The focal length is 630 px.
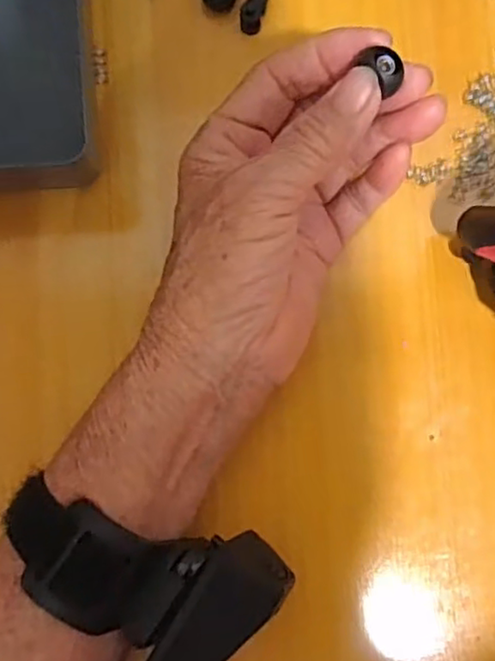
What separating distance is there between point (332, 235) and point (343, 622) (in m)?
0.163

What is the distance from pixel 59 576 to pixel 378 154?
0.190 m

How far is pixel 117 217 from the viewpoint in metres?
0.286

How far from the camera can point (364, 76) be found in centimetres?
21.4

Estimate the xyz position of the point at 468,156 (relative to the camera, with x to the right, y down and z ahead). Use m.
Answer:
(0.102, -0.080, 0.283)

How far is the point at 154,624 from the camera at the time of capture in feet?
0.736

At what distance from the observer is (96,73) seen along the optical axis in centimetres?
28.7

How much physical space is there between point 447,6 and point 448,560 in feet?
0.833

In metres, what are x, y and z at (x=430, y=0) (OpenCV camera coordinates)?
(0.087, -0.157, 0.291)

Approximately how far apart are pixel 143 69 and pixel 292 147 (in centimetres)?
11.5

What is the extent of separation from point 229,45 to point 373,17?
7.0 centimetres

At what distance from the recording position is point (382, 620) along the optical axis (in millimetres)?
269

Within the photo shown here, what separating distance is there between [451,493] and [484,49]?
20.5 centimetres

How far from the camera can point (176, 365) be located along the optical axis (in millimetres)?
219

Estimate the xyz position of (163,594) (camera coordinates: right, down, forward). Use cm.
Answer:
(-2.9, 9.2, 22.7)

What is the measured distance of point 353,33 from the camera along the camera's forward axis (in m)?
0.220

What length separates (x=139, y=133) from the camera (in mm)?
286

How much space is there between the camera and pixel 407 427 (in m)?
0.277
